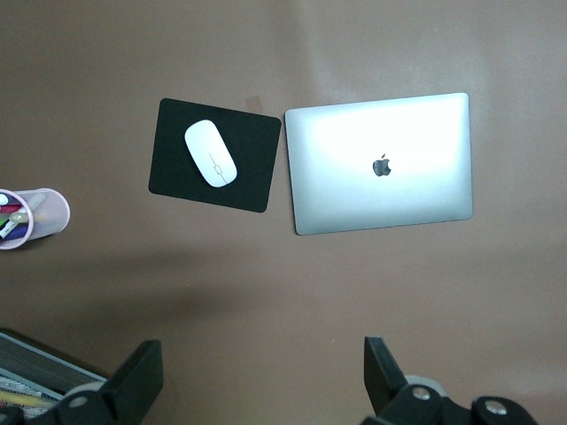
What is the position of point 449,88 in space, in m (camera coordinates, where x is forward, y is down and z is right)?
(0.565, -0.213, 0.271)

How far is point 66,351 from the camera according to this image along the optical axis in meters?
0.631

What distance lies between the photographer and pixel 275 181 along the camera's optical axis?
0.587m

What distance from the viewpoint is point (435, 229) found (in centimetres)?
59.4

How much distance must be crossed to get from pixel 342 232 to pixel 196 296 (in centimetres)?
28.4

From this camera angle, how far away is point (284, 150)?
0.580 meters

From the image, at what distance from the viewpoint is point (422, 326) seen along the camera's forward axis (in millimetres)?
616

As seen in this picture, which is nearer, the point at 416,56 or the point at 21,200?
the point at 21,200

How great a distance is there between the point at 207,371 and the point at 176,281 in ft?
0.591

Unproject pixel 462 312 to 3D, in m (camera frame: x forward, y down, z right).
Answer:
(0.613, 0.174, 0.316)

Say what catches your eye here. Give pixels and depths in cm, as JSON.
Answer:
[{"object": "silver-grey laptop", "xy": [381, 164], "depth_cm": 57.4}]

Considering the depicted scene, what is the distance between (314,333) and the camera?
62.1 cm

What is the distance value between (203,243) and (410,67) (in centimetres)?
45.9

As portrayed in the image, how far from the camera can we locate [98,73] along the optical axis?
22.38 inches

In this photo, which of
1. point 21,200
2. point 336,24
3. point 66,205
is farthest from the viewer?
point 66,205

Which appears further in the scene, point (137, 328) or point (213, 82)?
point (137, 328)

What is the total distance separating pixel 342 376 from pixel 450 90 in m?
0.536

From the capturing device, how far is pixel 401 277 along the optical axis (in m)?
0.606
